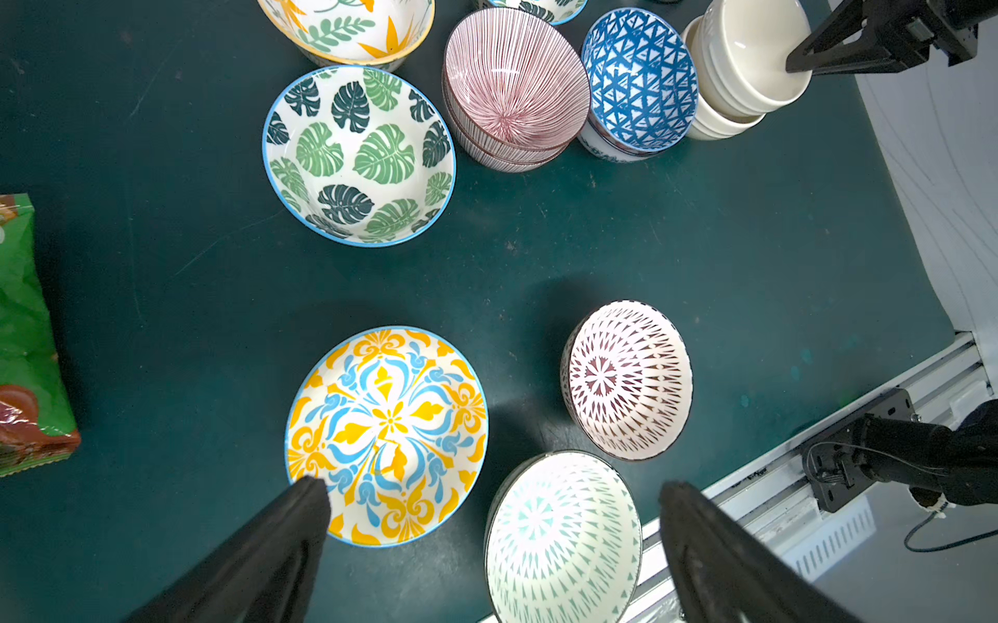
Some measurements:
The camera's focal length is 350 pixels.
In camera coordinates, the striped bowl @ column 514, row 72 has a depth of twenty-nine centimetres.
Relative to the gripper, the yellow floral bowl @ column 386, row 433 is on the left.
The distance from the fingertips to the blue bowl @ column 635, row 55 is thirty-eight centimetres.
